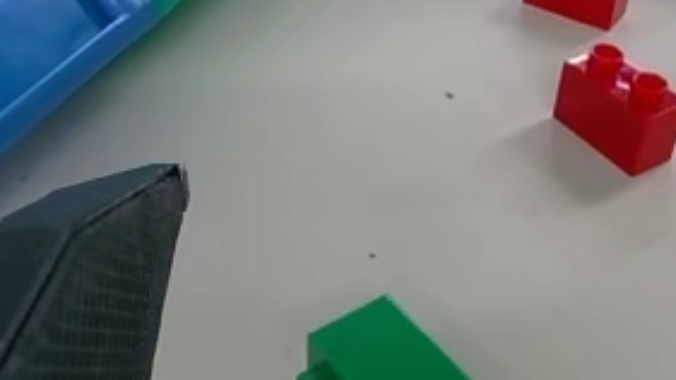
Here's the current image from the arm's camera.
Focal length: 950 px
**Is the red block at <614, 104> more than 6.9 cm in width?**
no

**What distance separates the red block at <614, 104> from the camera? Give it in cm.**
approximately 23.7 cm

